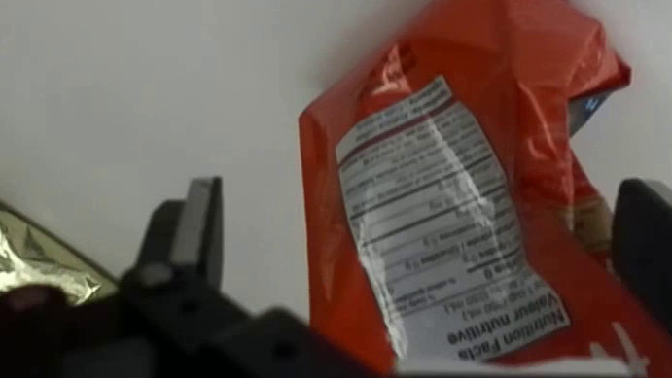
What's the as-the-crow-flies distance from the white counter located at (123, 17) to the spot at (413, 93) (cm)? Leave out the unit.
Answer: 14.7
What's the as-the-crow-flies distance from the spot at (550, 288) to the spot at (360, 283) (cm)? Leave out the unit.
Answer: 5.0
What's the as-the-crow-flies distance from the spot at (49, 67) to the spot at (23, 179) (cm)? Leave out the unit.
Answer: 12.7
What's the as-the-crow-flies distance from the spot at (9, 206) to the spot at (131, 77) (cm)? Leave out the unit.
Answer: 20.8
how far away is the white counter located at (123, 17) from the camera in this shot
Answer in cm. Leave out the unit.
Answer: 29.8
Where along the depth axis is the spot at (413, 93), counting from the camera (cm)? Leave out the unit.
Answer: 21.8
